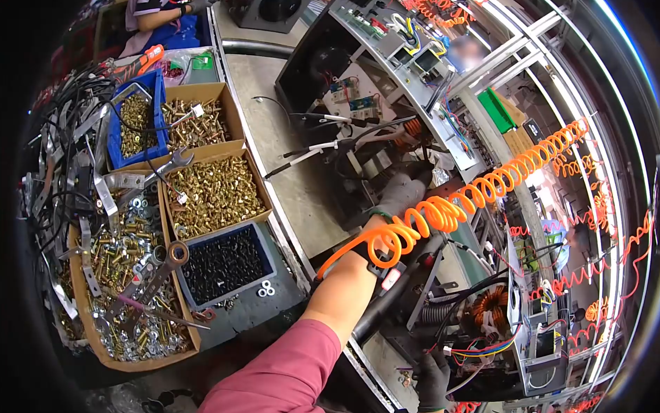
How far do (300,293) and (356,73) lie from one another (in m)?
0.495

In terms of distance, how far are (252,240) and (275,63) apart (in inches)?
25.22

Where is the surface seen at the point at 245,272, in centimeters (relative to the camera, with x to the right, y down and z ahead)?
(-13.0, 9.9, 29.7)

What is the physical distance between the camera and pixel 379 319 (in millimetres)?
452

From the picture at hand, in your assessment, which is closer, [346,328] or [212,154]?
[346,328]

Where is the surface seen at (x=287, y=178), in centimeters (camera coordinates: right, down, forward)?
(-9.5, -6.4, 47.4)

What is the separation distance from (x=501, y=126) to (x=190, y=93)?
0.941 meters

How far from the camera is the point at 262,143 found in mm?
478

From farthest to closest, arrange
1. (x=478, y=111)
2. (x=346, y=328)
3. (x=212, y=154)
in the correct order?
(x=478, y=111), (x=212, y=154), (x=346, y=328)

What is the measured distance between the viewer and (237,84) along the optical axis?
0.502m

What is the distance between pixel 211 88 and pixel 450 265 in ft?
3.187

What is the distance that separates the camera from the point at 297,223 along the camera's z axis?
44.2 centimetres

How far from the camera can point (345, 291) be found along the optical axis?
0.279 meters

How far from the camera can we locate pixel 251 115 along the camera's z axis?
48.4 centimetres

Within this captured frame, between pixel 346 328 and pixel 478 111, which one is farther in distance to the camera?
pixel 478 111

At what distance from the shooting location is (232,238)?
304mm

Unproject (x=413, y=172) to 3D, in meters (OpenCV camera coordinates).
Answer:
(0.142, -0.057, 0.344)

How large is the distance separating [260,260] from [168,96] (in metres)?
0.379

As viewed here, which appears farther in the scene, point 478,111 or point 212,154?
point 478,111

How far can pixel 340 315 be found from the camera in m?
0.266

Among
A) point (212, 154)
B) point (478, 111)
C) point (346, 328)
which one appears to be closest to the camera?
point (346, 328)

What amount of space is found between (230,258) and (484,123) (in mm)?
849

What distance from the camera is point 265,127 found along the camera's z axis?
49.9cm
